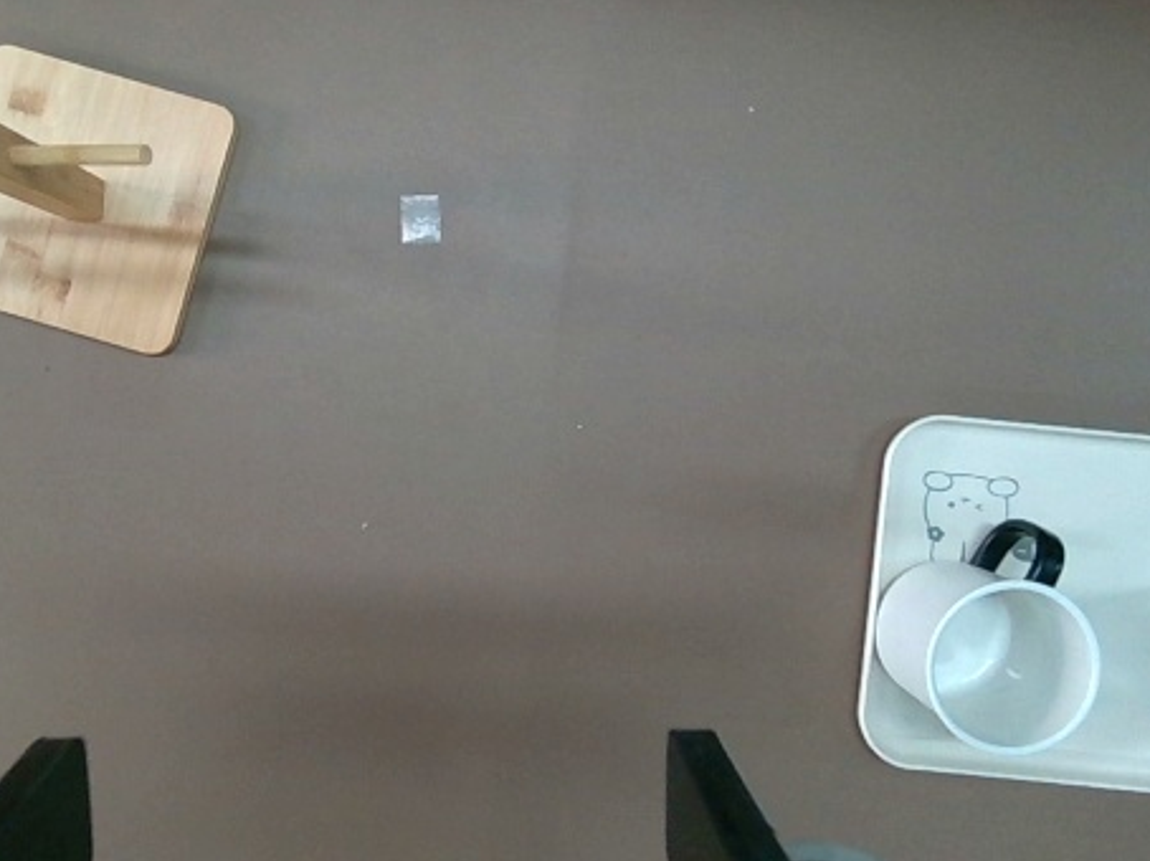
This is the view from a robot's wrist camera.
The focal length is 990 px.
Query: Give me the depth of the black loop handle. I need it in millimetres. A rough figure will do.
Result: ~553 millimeters
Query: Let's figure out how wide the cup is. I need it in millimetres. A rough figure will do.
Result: ~99 millimeters
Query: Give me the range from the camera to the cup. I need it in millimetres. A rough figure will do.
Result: ~594 millimeters
